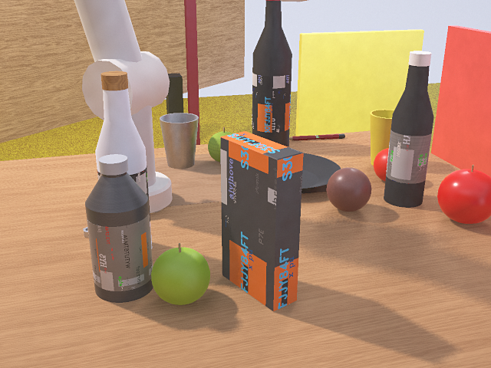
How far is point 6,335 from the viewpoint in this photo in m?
0.562

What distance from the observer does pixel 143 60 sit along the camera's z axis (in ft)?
2.577

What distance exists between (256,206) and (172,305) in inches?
5.81

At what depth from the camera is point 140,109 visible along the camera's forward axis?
30.94 inches

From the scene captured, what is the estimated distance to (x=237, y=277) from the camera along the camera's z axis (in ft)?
2.107

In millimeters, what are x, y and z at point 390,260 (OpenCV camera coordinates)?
(184, 97, 705)

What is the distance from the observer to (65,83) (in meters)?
4.420

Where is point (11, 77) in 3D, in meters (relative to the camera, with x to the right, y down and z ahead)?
(-1.700, -0.773, 4.031)

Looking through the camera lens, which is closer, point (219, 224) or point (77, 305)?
point (77, 305)

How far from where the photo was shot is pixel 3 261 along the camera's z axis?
69.8cm

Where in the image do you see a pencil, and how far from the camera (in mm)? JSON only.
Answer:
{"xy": [317, 137], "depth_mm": 1170}

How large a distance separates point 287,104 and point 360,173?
31.1cm

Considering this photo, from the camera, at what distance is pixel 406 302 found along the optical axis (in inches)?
24.34

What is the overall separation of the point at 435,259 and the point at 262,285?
0.808ft

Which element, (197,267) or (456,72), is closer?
(197,267)

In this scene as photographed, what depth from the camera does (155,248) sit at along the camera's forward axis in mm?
733

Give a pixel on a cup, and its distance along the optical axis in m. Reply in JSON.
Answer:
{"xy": [179, 139], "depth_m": 0.980}

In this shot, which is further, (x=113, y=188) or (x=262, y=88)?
(x=262, y=88)

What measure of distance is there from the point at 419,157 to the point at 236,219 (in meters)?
0.350
